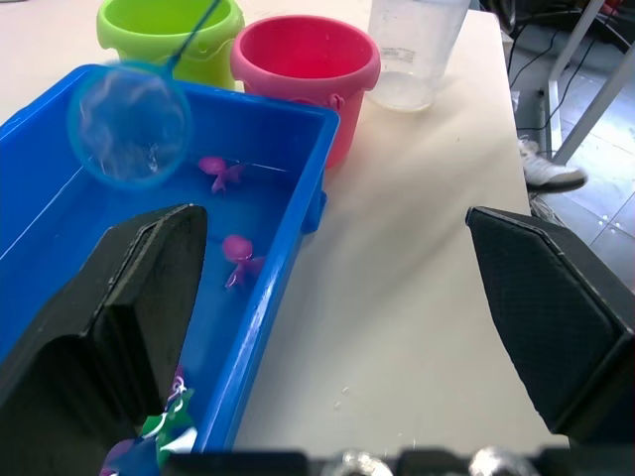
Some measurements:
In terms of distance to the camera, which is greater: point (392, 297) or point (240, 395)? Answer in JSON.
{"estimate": "point (392, 297)"}
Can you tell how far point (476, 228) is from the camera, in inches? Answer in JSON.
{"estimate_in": 3.8}
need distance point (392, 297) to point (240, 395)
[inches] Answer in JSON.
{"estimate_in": 5.5}
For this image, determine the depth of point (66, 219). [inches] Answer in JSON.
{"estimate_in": 10.9}
